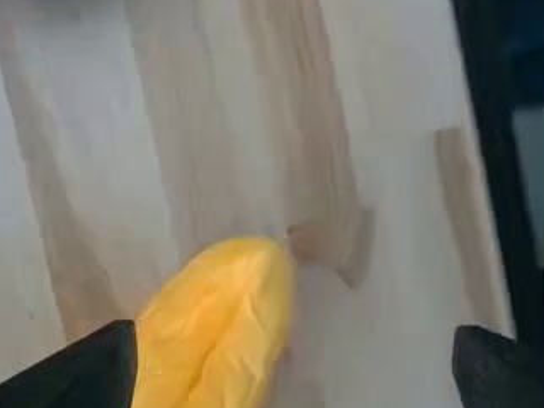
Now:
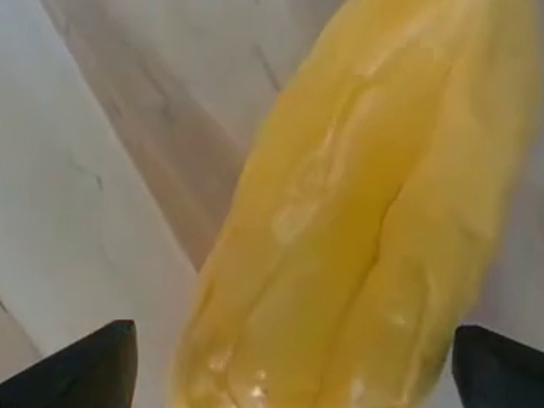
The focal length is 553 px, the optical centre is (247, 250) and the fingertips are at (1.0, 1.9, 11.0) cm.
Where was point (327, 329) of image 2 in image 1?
out of view
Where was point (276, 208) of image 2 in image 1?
[148, 351]
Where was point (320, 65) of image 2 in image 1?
[181, 281]
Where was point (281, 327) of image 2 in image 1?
out of view
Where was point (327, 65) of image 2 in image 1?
[185, 282]
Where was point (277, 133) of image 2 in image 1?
[155, 308]
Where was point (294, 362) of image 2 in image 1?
out of view
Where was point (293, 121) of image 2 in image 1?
[165, 302]
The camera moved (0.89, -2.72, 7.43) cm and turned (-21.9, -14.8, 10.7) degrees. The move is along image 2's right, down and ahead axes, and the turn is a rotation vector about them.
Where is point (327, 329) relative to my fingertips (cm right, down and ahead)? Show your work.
In image 1: out of view, so can't triangulate
Depth by eye ≈ 8.8 cm
Right of the camera = (x − centre x) × depth / focal length = (327 − 247) × 8.8 / 553 = 1.3 cm
Down from the camera = (y − centre y) × depth / focal length = (329 − 250) × 8.8 / 553 = 1.3 cm
From the fingertips = (right, down, depth) − fingertips = (1.3, 1.3, 8.8) − (1.0, 1.9, 11.0) = (0.3, -0.6, -2.2) cm
Would closing now pinch that exact spot? maybe
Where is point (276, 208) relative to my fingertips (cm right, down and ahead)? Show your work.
In image 1: (148, 351)
Lens distortion: small
With the camera's turn undone = (148, 351) rotated by (21.9, 14.8, -10.7) degrees = (293, 140)
Parallax in y = 140 − 208 = -68 px
Pixels from centre = 140 − 250 = -110 px
Depth = (focal length × move down − pixels from centre × move ahead) / parallax = (553 × (-2.72) − (-110) × 7.43) / (-68) = (-1504.16 − (-817.3)) / (-68) = -686.86 / (-68) = 10.1 cm
Right of the camera = (x − centre x) × depth / focal length = (276 − 247) × 10.1 / 553 = 0.5 cm
Down from the camera = (y − centre y) × depth / focal length = (208 − 250) × 10.1 / 553 = -0.8 cm
From the fingertips = (right, down, depth) − fingertips = (0.5, -0.8, 10.1) − (1.0, 1.9, 11.0) = (-0.5, -2.7, -0.9) cm
Would closing now pinch that exact spot? no
